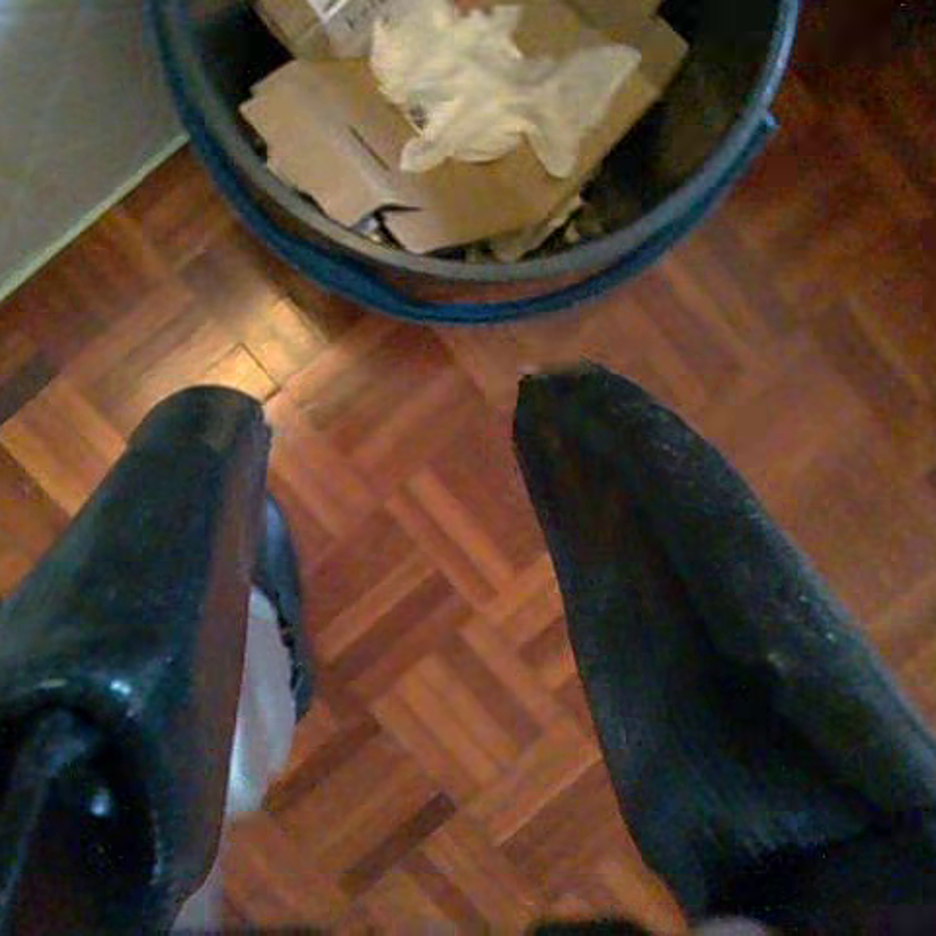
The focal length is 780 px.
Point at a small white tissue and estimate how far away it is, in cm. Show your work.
Location: (451, 67)
Edges: (380, 83), (615, 93)
Size in the image = sqrt((615 - 380)^2 + (93 - 83)^2) = 235 px
Real size: about 13.0 cm
Distance = focal length * real size / size in the image = 780 * 13.0 / 235 = 43.1 cm
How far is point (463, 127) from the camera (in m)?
0.440
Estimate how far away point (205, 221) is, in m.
0.600
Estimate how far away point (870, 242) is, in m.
0.638
